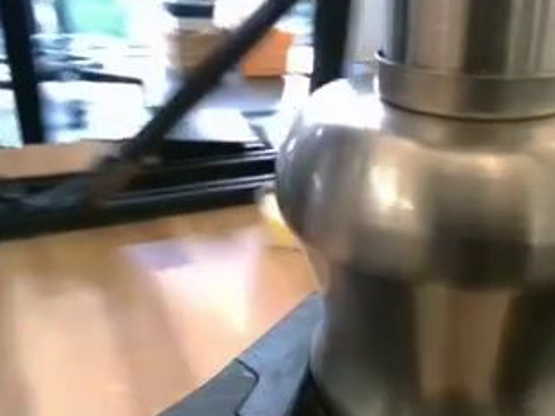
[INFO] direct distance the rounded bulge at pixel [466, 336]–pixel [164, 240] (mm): 528
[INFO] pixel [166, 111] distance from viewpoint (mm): 569
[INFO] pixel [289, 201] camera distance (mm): 65
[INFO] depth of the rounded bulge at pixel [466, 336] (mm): 57
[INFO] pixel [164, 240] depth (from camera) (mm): 570
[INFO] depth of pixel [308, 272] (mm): 537
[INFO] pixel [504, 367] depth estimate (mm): 58
